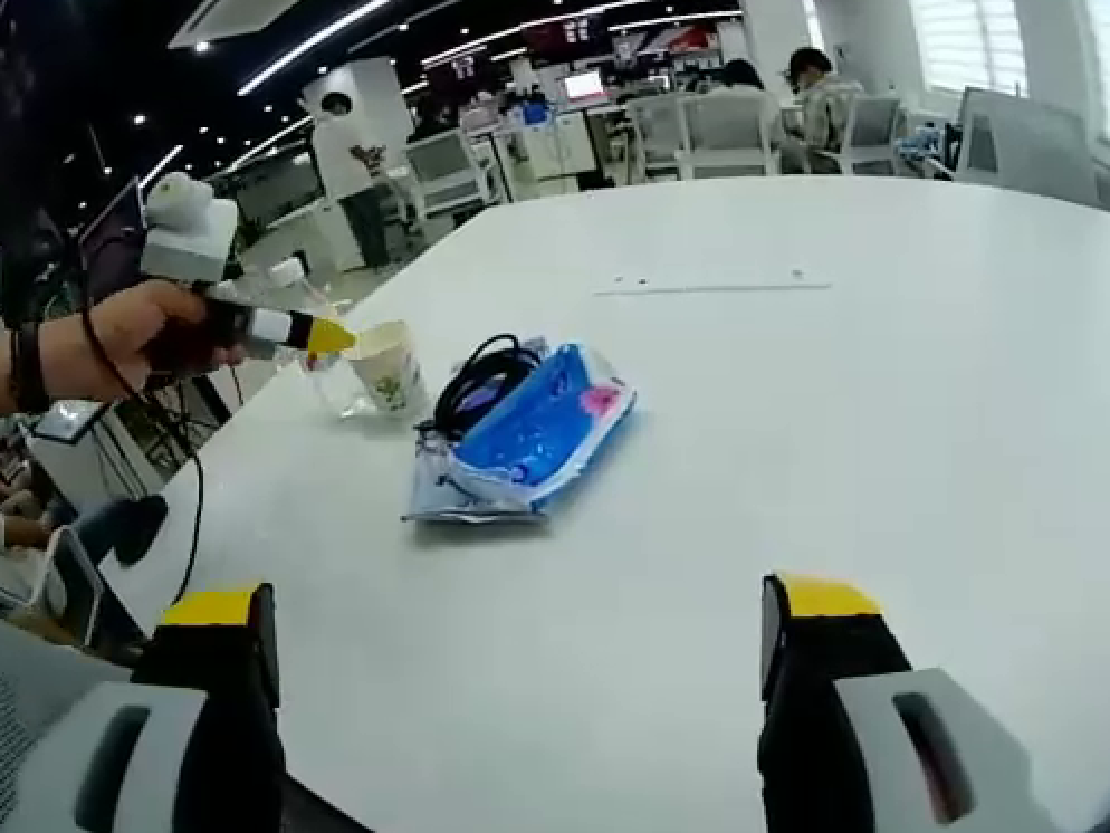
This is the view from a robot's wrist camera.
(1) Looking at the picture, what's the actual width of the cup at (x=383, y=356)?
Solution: About 5.9 cm.
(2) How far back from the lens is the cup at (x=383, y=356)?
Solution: Around 41.2 cm.
